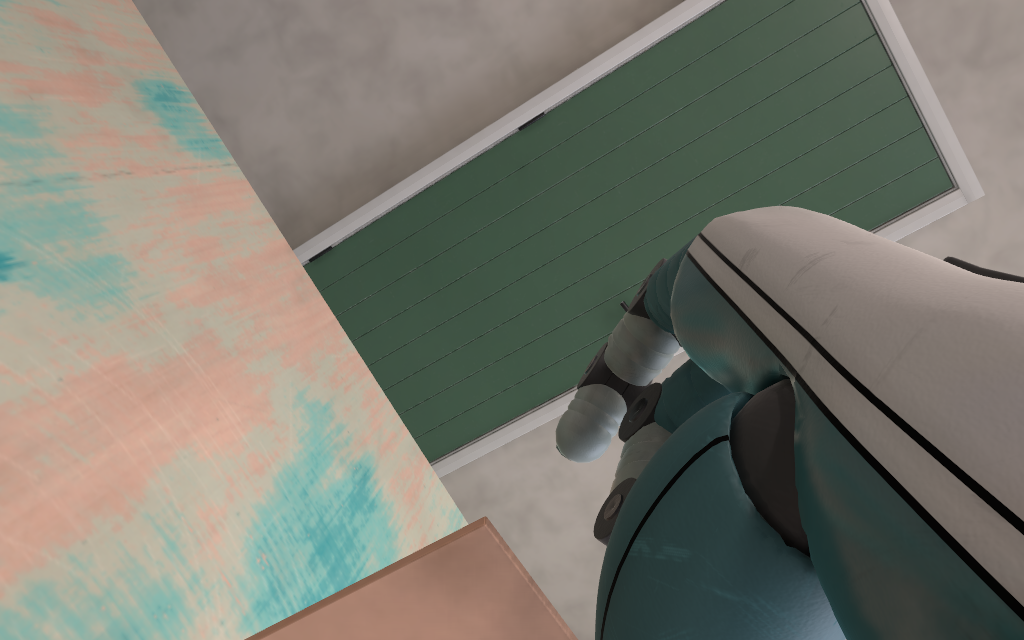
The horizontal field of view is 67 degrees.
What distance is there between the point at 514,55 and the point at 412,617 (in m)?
2.38

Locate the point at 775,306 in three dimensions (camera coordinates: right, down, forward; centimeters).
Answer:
(3.3, -0.2, 9.7)

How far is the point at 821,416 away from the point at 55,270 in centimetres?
70.9

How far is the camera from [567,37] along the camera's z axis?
234.7 centimetres

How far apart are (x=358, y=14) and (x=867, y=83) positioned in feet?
5.00

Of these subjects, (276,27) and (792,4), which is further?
(276,27)

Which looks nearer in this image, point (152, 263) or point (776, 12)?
point (152, 263)

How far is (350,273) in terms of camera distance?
2.51 metres

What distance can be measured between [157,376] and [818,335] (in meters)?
0.71

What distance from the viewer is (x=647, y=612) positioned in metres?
0.09

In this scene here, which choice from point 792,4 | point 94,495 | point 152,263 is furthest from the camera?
point 792,4

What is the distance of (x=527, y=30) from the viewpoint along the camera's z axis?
2.36 m

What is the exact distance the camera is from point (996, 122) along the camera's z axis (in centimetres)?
224.5

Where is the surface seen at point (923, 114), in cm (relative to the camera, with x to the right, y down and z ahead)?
(114.9, -57.4, 215.9)

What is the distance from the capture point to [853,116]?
2195 millimetres

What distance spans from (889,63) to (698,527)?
7.942ft

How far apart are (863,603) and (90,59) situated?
38.63 inches

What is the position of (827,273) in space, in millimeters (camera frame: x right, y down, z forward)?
(38, -6, 94)

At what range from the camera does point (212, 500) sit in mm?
679

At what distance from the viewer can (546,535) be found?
2.75 m

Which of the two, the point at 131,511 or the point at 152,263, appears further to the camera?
the point at 152,263

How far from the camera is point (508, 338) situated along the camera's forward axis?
8.157ft

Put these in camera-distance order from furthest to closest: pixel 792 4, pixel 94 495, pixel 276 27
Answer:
pixel 276 27, pixel 792 4, pixel 94 495
